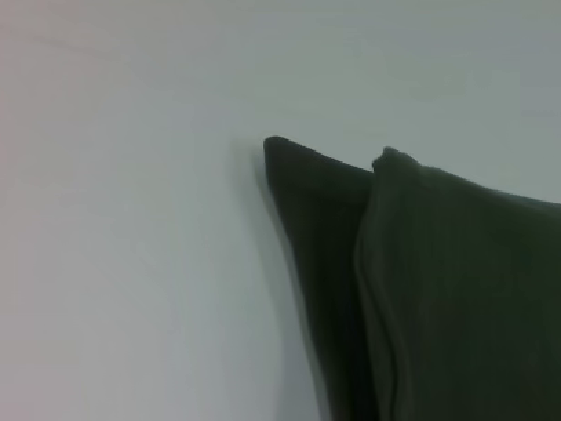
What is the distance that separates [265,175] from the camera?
30.1cm

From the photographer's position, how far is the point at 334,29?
1.290 ft

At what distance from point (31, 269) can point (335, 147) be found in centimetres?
13.6

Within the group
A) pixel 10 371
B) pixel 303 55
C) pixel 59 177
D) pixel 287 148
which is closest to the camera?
pixel 10 371

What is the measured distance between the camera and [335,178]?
30.6 cm

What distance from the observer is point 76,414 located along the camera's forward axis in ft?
0.69

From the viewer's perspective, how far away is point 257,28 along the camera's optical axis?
1.206 feet

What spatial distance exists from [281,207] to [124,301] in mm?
71

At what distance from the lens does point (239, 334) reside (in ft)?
0.81

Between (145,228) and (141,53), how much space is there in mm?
89

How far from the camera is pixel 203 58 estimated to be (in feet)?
1.10

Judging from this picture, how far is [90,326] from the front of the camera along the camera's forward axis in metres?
0.23

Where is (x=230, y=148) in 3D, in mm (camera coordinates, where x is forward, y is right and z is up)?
(304, -18, 22)

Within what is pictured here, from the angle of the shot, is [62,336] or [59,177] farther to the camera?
[59,177]

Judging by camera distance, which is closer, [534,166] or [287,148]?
[287,148]

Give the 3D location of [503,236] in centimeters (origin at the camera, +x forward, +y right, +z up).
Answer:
(28.8, 7.8, -0.9)

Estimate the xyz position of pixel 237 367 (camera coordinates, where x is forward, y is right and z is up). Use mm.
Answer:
(238, -12, -45)

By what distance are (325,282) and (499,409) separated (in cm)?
6.6

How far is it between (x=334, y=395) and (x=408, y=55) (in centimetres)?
21.1

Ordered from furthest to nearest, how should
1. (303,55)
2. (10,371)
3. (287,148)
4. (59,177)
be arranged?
1. (303,55)
2. (287,148)
3. (59,177)
4. (10,371)

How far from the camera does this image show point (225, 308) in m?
0.25

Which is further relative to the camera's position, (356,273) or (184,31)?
(184,31)

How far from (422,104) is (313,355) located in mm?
165
